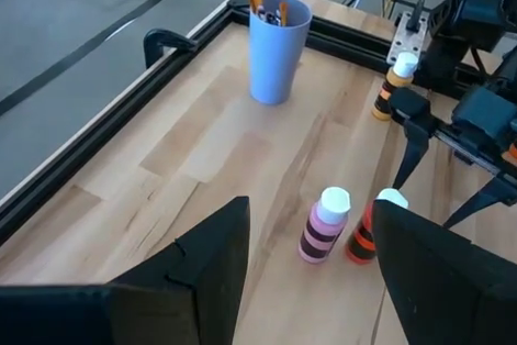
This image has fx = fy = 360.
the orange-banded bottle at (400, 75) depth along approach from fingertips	0.37 m
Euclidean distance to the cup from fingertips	0.35 m
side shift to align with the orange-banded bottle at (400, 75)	right 0.15 m
